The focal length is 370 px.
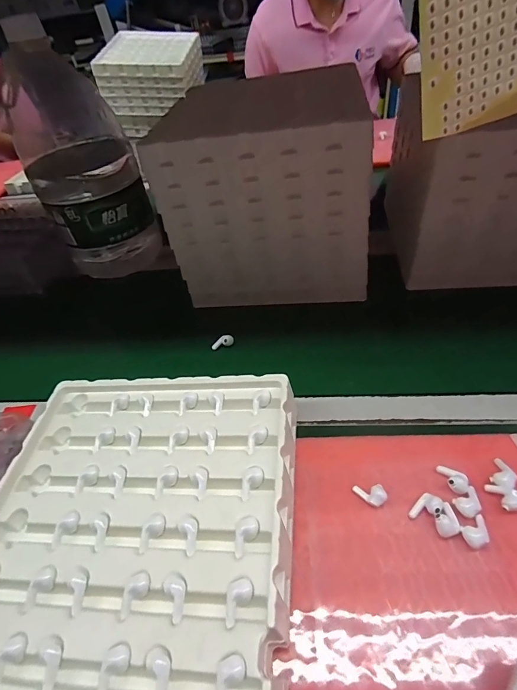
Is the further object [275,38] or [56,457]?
[275,38]

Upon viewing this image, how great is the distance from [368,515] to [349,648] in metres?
0.103

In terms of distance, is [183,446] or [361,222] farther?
[361,222]

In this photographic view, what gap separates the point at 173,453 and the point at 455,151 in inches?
17.97

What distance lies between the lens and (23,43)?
1.704ft

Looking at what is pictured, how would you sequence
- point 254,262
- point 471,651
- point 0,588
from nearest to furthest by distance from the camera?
point 471,651 → point 0,588 → point 254,262

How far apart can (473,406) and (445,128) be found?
0.296m

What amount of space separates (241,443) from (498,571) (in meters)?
0.239

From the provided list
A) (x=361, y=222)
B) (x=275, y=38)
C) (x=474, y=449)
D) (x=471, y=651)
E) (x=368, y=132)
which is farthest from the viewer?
(x=275, y=38)

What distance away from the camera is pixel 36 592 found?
0.302 meters

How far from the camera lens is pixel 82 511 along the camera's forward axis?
1.120 feet

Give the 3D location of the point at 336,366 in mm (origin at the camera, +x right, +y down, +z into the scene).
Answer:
(127, 35, 605)

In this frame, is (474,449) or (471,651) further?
(474,449)

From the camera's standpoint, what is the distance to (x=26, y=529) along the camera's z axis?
0.351 m

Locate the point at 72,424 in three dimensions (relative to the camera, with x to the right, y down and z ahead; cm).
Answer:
(-20.6, 8.8, 41.6)

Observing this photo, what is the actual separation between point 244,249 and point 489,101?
343 mm

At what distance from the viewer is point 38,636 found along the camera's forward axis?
0.274 metres

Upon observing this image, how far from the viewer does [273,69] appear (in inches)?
44.89

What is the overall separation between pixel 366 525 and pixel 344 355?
0.306 m

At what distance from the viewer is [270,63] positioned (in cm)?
113.0

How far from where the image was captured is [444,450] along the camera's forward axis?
1.222 ft

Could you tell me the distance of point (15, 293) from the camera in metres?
0.650

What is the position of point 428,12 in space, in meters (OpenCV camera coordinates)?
(0.091, -0.178, 0.203)
